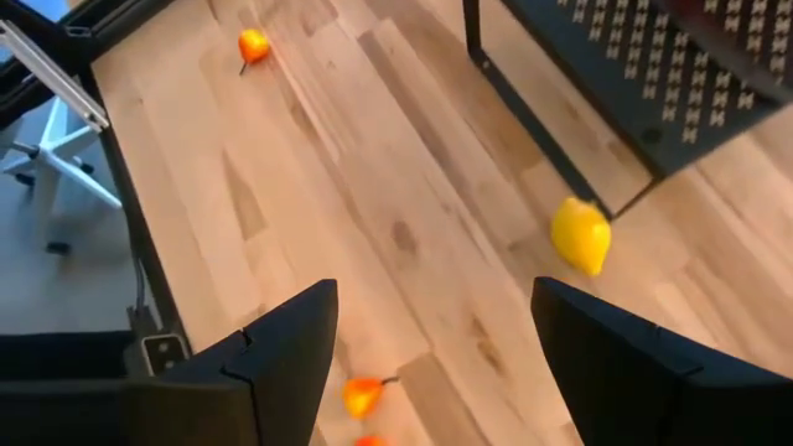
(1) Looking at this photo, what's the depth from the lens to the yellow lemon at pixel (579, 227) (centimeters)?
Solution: 30.9
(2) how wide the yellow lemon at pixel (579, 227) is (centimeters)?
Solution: 4.6
